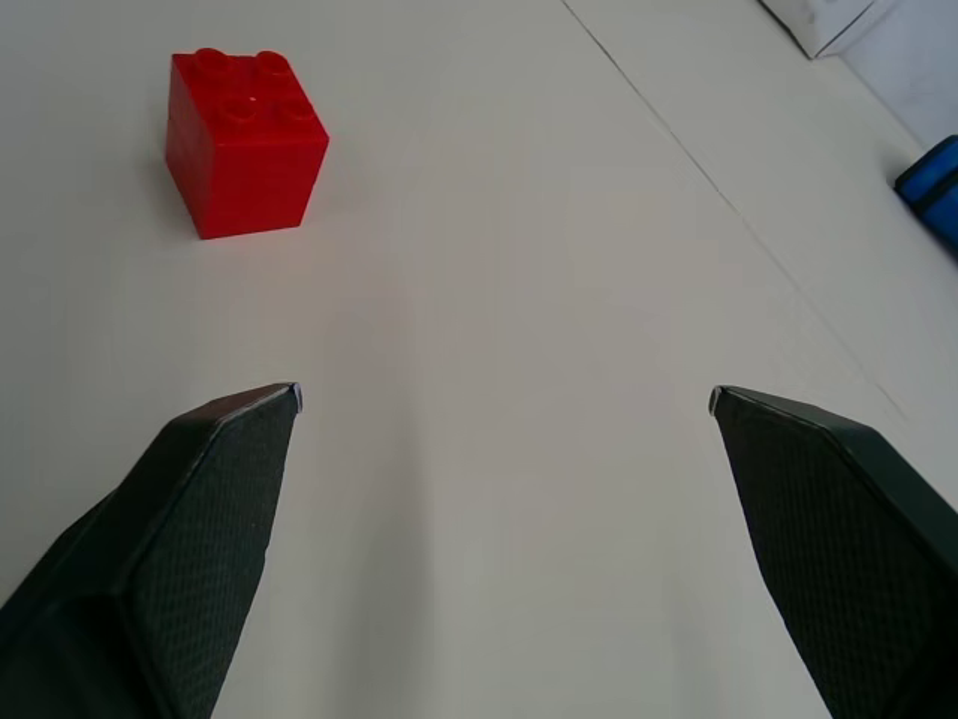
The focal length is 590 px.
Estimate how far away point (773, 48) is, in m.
0.508
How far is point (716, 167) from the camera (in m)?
0.338
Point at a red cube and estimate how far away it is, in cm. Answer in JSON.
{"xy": [243, 141], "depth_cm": 14.5}
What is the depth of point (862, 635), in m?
0.064
